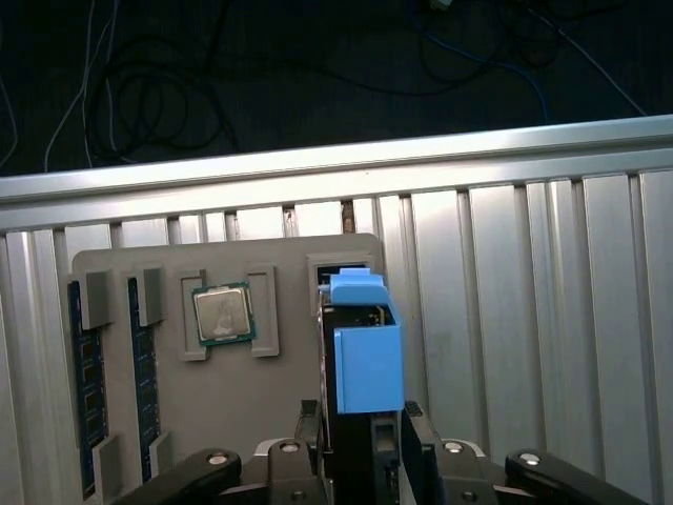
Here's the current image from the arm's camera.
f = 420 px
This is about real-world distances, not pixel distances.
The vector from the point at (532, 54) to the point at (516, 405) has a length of 110.8 centimeters.
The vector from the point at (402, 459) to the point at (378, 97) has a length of 107.8 centimeters.
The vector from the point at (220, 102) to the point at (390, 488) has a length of 112.2 centimeters.
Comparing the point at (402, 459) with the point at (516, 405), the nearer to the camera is the point at (402, 459).
